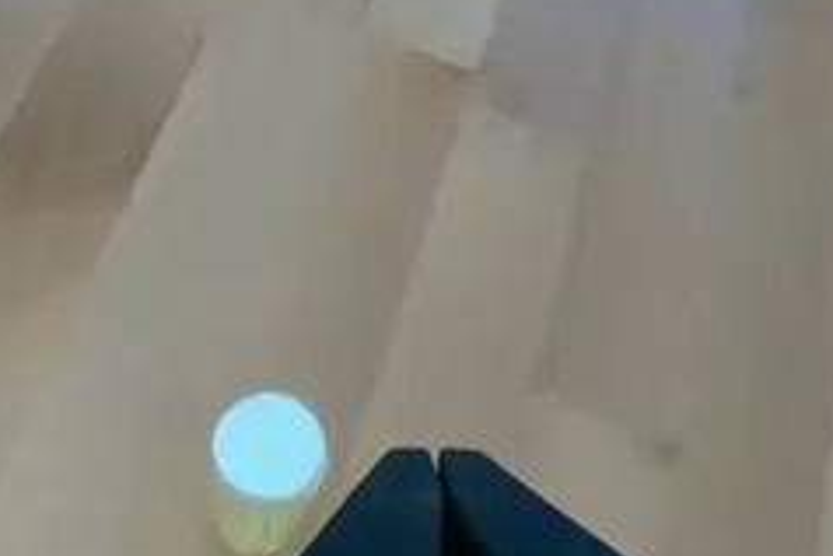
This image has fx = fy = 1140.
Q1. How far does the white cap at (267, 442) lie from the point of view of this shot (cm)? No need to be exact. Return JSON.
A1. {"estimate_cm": 27}

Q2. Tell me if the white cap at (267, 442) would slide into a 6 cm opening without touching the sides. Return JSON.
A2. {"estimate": true}

